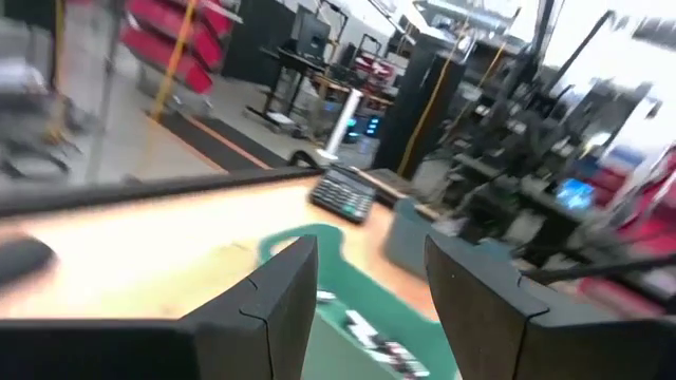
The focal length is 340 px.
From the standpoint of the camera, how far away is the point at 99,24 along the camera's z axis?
3.623 m

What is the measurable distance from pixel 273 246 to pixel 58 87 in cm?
292.8

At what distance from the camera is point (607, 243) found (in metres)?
1.064

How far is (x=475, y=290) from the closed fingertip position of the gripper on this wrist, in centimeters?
4.0

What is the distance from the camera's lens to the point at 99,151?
2215 millimetres

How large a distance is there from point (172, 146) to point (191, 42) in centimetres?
134.1

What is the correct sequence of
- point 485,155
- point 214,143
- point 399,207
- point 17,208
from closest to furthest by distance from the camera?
1. point 17,208
2. point 399,207
3. point 485,155
4. point 214,143

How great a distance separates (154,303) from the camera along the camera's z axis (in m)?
0.298

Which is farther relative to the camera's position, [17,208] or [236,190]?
[236,190]

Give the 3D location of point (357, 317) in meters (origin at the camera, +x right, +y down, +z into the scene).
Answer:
(0.019, 0.138, 0.380)

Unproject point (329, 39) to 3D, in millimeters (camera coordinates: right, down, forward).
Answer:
(-149, -1966, 4361)

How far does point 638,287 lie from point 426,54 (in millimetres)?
3839

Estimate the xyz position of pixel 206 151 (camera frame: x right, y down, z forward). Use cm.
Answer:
(-116.0, -36.2, 295.3)

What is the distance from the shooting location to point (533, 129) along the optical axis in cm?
52.5

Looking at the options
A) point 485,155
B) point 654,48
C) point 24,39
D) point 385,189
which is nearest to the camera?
point 385,189

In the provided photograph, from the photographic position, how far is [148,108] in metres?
3.336

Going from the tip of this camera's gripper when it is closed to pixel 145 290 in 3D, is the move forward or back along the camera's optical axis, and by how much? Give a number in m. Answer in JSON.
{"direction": "forward", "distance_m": 0.196}

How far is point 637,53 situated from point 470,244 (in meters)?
4.544

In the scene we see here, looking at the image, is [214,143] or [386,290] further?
[214,143]

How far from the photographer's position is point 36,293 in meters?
0.261

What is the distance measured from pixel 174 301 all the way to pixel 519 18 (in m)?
5.781

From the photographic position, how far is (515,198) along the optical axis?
70.9cm

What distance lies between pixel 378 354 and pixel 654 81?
5124 millimetres

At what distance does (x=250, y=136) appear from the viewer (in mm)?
3855

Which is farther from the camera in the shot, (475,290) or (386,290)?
(386,290)

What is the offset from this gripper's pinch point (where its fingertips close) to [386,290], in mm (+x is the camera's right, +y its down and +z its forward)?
(40, 89, 268)

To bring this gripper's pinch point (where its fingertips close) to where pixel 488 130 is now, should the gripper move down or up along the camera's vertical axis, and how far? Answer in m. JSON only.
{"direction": "up", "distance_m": 0.127}
